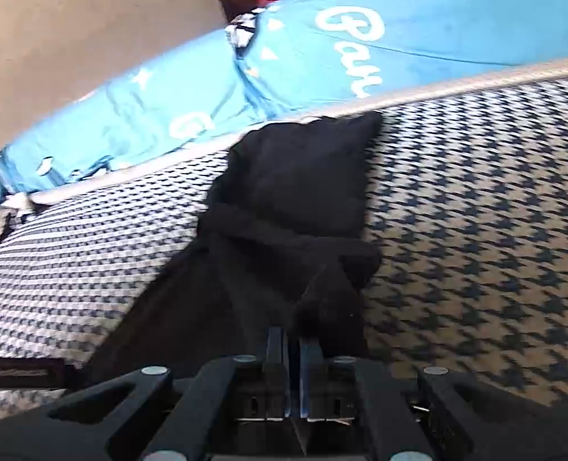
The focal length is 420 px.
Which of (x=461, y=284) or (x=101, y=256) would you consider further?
(x=101, y=256)

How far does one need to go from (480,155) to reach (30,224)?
80.9 centimetres

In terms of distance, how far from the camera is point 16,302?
501mm

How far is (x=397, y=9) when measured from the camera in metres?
0.481

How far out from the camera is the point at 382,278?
275 millimetres

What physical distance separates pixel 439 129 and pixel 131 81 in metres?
0.529

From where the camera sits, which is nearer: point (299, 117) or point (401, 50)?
point (401, 50)

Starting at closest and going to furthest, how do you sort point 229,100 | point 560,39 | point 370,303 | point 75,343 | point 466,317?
point 466,317
point 370,303
point 75,343
point 560,39
point 229,100

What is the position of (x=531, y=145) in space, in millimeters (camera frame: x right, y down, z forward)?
(221, -77, 323)

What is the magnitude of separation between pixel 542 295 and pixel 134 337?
0.298m

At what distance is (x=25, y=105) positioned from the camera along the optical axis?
4.249 ft

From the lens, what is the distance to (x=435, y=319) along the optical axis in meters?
0.227

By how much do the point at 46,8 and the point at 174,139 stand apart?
123.7cm

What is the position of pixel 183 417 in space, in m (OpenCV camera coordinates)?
(-0.018, 0.033, 0.068)

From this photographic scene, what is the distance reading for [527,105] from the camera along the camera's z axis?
376mm

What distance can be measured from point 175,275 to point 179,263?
0.016 metres

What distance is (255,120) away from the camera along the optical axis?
1.990 feet

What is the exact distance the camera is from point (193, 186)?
54.0cm

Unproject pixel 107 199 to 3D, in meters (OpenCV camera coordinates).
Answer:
(-0.295, -0.053, 0.659)

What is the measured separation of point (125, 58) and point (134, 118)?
1.142 metres

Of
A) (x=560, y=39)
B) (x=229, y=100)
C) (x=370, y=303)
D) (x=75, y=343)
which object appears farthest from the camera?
(x=229, y=100)

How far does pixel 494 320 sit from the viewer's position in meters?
0.207
